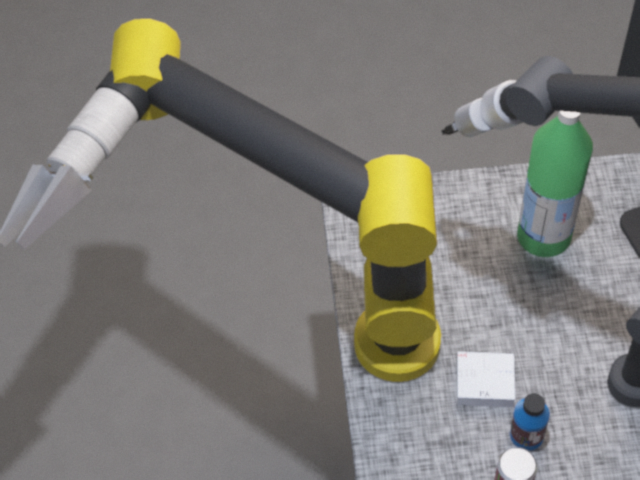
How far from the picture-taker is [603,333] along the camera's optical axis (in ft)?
6.459

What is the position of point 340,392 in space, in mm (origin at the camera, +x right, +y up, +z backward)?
(43, -320, -2704)

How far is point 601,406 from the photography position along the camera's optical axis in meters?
1.899

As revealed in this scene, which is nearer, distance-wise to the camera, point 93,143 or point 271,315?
point 93,143

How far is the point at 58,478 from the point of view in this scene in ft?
8.563

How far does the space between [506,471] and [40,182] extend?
0.747 m

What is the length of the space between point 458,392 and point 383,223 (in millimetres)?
389

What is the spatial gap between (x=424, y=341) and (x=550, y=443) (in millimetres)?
236

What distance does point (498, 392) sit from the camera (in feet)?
6.189

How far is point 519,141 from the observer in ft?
10.081

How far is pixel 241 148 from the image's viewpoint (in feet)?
5.772

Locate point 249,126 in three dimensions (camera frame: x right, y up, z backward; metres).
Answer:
(-0.096, 0.154, -1.745)

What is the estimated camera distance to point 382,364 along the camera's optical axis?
190.8 centimetres

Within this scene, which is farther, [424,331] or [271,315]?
[271,315]

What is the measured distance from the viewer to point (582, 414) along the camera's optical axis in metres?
1.892

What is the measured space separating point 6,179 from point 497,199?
1.394m

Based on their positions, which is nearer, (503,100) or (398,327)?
(503,100)

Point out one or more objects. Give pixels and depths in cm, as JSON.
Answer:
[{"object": "box", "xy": [485, 379], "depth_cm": 189.9}]
